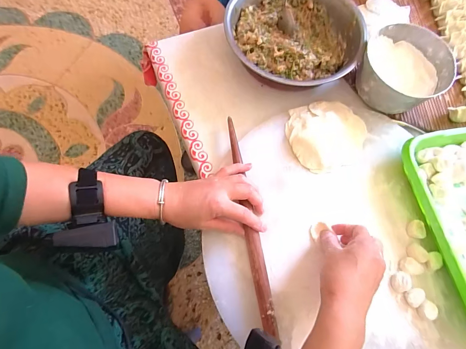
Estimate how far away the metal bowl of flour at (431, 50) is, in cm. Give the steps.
Endpoints: (356, 69), (456, 69)
True span ≈ 17.4 cm
Apparent span = 456 - 356 = 100 px
Focal length ≈ 290 px
Distance from the camera = focal length · true span / apparent span = 290 · 17.4 / 100 = 50.5 cm
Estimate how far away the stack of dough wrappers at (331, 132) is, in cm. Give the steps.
Endpoints: (285, 135), (367, 135)
True span ≈ 13.6 cm
Apparent span = 367 - 285 = 82 px
Distance from the camera = focal length · true span / apparent span = 290 · 13.6 / 82 = 48.1 cm
